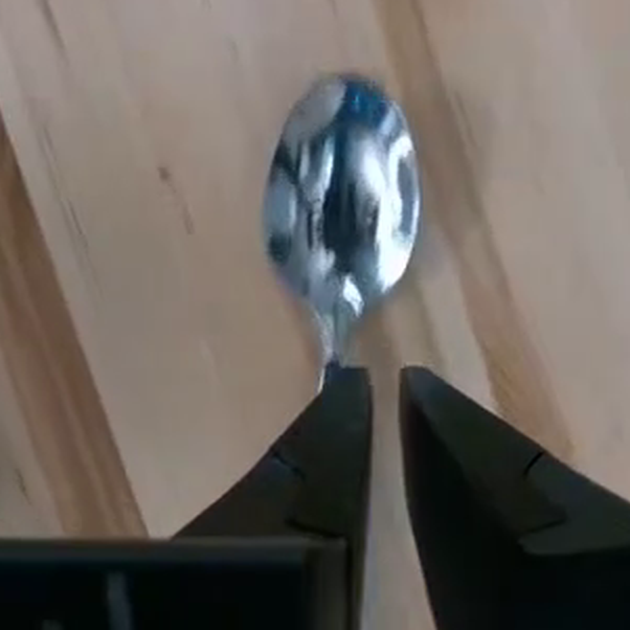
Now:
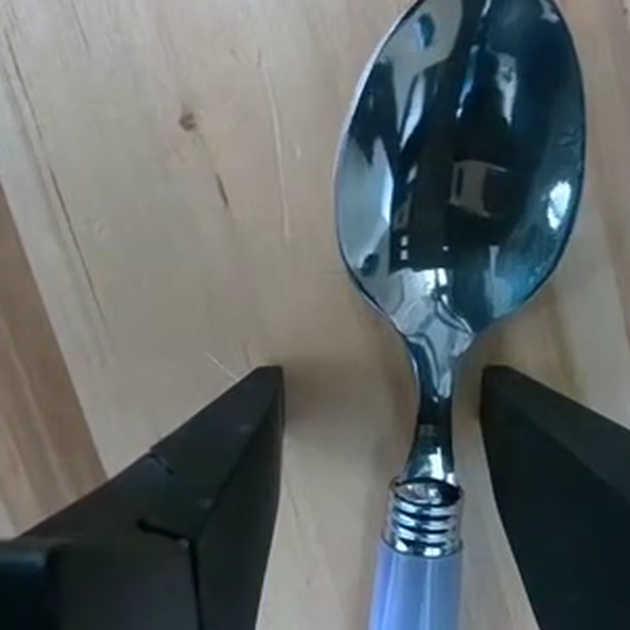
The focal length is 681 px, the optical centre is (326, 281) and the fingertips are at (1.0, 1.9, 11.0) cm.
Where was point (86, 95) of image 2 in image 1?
[96, 159]
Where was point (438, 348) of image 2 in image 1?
[337, 315]
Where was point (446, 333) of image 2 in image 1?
[342, 308]
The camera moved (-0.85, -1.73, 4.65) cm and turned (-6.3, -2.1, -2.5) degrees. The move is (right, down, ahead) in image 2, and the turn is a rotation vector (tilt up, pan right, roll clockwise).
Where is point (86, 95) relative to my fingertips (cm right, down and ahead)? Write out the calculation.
In image 1: (96, 159)
Lens distortion: small
Without the rotation = (96, 159) rotated by (6.3, 2.1, 2.5) degrees = (125, 72)
Shift in x = 125 − 86 = 39 px
Pixels from centre = 125 − 326 = -201 px
Depth = (focal length × move right − pixels from centre × move ahead) ÷ shift = (681 × (-0.85) − (-201) × 4.65) ÷ 39 = (-578.85 − (-934.65)) ÷ 39 = 355.8 ÷ 39 = 9.1 cm
Right of the camera = (x − centre x) × depth ÷ focal length = (86 − 326) × 9.1 ÷ 681 = -3.2 cm
Down from the camera = (y − centre y) × depth ÷ focal length = (95 − 281) × 9.1 ÷ 681 = -2.5 cm
From the fingertips = (right, down, depth) − fingertips = (-3.2, -2.5, 9.1) − (1.0, 1.9, 11.0) = (-4.2, -4.4, -1.9) cm
Between the fingers? no
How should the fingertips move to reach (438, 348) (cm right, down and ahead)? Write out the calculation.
In image 1: (337, 315)
Lens distortion: small
Without the rotation = (337, 315) rotated by (6.3, 2.1, 2.5) degrees = (362, 241)
Shift in y = 241 − 348 = -107 px
Pixels from centre = 241 − 281 = -40 px
Depth = (focal length × move down − pixels from centre × move ahead) ÷ shift = (681 × (-1.73) − (-40) × 4.65) ÷ (-107) = (-1178.13 − (-186)) ÷ (-107) = -992.13 ÷ (-107) = 9.3 cm
Right of the camera = (x − centre x) × depth ÷ focal length = (438 − 326) × 9.3 ÷ 681 = 1.5 cm
Down from the camera = (y − centre y) × depth ÷ focal length = (348 − 281) × 9.3 ÷ 681 = 0.9 cm
From the fingertips = (right, down, depth) − fingertips = (1.5, 0.9, 9.3) − (1.0, 1.9, 11.0) = (0.5, -1.0, -1.7) cm
Between the fingers? maybe
